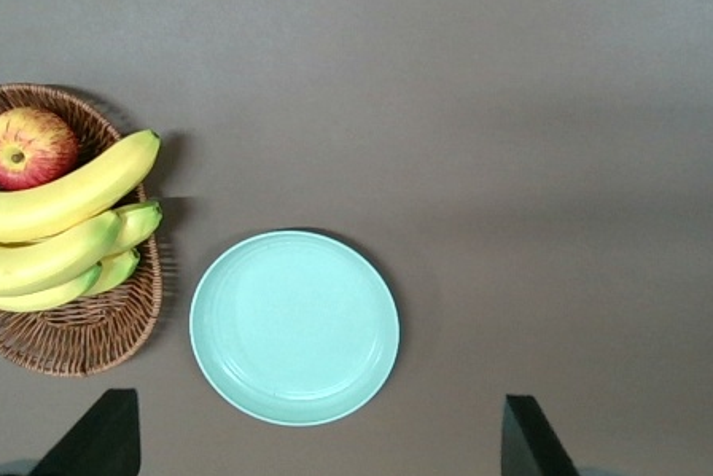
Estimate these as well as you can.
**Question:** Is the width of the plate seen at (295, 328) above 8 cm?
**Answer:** yep

